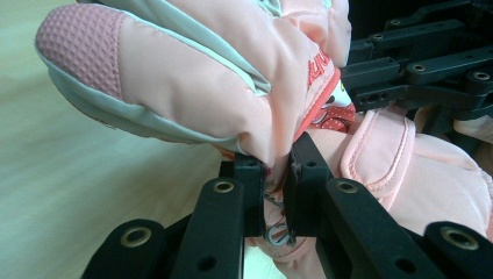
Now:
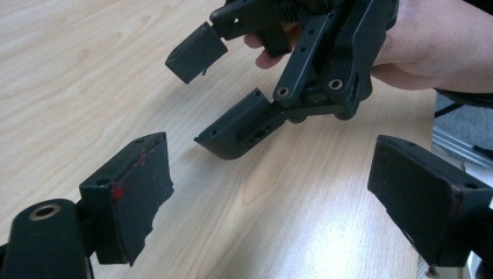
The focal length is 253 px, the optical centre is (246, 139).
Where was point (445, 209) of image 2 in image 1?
on the gripper
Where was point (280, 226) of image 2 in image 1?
out of view
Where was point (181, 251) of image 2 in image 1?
out of view
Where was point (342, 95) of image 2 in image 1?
moved
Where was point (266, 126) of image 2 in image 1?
moved
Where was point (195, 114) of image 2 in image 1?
hidden
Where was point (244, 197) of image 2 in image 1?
out of view
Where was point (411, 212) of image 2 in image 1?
on the gripper
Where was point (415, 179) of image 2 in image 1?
on the gripper
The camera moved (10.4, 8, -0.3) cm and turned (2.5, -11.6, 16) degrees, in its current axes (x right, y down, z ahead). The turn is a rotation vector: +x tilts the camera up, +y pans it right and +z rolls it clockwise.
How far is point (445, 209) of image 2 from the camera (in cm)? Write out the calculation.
In image 1: it moves with the camera, so can't triangulate
Depth: about 6.4 cm
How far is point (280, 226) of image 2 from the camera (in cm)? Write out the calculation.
In image 1: out of view, so can't triangulate
Depth: about 18.1 cm
